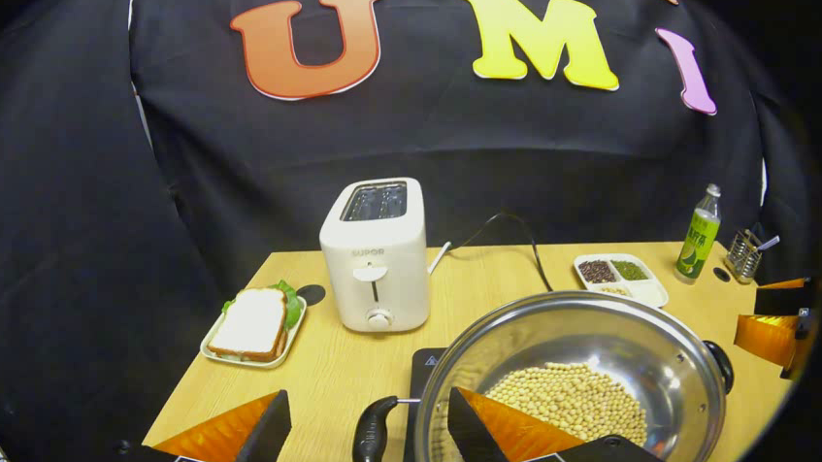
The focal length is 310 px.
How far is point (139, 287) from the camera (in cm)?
48.3
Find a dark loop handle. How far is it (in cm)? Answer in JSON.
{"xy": [370, 429], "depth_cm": 16.4}
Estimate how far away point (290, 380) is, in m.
0.329
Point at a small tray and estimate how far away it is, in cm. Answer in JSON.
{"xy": [227, 359], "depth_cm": 34.0}
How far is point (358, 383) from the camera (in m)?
0.321
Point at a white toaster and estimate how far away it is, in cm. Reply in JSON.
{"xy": [374, 247], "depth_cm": 30.6}
